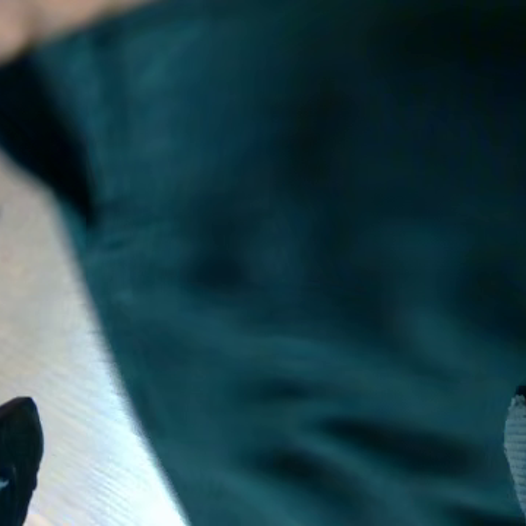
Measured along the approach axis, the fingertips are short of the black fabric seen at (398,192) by 34mm.
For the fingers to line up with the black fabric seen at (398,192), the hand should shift 30mm to the right.
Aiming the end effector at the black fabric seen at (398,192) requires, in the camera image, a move up.
